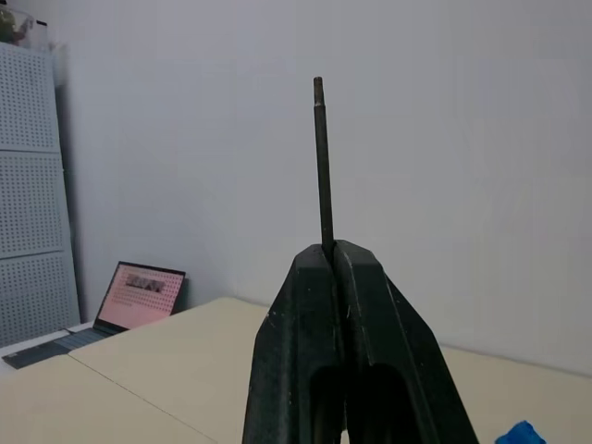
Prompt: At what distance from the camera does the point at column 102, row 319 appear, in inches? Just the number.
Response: 45.2

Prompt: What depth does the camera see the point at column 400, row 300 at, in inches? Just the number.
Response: 2.8

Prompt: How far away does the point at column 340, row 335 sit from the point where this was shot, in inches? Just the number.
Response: 2.5

